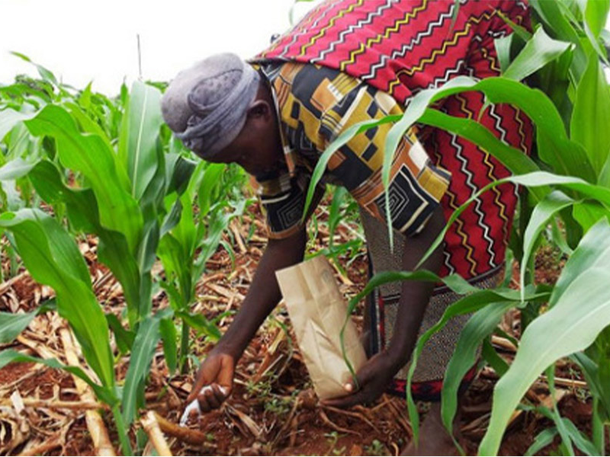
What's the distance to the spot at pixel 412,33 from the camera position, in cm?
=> About 225.9cm from the camera.
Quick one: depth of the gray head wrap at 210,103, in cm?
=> I'd estimate 214.0cm.
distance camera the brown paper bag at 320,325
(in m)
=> The camera is 2.279m from the brown paper bag at 320,325.
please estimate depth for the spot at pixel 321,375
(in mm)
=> It's 2276mm away.
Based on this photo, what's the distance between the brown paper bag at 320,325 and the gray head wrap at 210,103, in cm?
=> Roughly 53.0cm in a straight line.
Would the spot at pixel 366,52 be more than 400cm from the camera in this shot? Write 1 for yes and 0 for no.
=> 0
